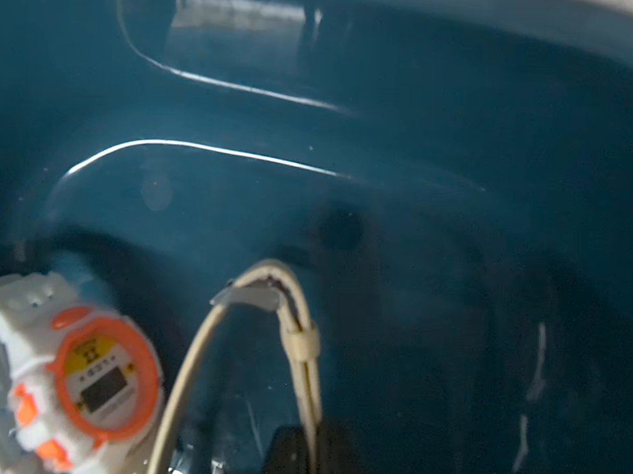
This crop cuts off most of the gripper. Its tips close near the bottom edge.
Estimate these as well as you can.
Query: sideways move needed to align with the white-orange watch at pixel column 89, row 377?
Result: 0.045 m to the left
